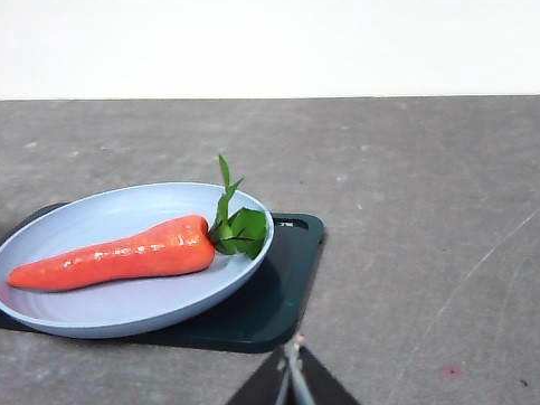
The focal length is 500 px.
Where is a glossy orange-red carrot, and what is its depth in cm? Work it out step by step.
Location: (176, 246)
Edges: (28, 287), (208, 238)
Apparent span = sqrt((208 - 28)^2 + (287 - 238)^2) = 187 px
Actual span: about 12.5 cm
Distance = focal length * actual span / apparent span = 500 * 12.5 / 187 = 33.4 cm
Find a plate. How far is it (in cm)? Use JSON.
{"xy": [119, 308], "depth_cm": 34.0}
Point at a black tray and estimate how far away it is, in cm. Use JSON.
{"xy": [261, 316], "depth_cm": 32.4}
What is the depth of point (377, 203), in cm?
45.4
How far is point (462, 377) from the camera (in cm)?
27.9
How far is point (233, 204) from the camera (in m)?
0.390
